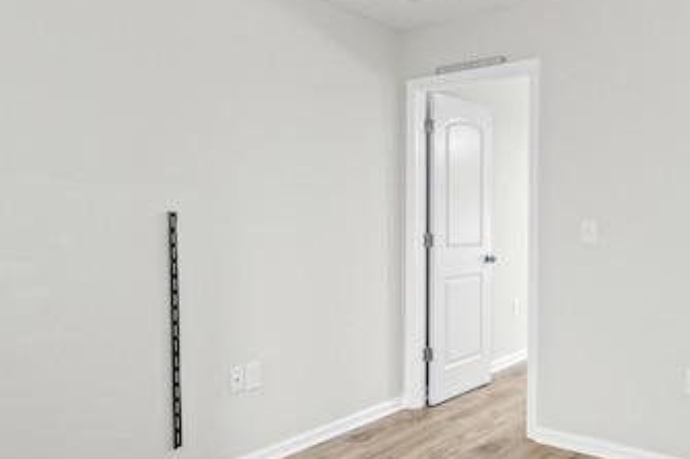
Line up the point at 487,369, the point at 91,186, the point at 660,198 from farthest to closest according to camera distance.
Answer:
the point at 487,369, the point at 660,198, the point at 91,186

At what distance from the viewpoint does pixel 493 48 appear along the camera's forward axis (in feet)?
11.1

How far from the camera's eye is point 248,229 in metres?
2.94

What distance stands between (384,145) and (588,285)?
4.68ft

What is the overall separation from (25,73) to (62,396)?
1.19m

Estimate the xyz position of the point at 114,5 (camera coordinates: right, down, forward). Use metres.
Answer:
(-0.91, -0.90, 2.43)

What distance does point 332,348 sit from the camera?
3409 millimetres

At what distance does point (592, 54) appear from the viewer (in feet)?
9.92

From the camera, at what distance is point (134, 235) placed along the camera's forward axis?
252cm

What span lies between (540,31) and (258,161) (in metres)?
1.65

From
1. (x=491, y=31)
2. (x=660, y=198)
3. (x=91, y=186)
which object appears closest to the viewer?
(x=91, y=186)

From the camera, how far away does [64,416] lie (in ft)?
7.63

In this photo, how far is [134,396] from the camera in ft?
8.31

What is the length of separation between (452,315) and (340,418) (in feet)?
3.41

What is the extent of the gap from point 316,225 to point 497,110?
6.83 ft

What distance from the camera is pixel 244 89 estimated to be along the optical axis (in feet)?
9.57

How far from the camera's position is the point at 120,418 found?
2.49 meters

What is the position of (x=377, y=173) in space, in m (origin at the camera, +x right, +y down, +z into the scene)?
(0.20, -0.34, 3.67)

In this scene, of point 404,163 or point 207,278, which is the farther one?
point 404,163

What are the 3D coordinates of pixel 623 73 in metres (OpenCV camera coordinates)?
(1.36, -0.77, 2.93)

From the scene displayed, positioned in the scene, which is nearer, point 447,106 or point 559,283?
point 559,283

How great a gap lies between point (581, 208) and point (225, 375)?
1.94 m

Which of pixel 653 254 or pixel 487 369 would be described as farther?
pixel 487 369
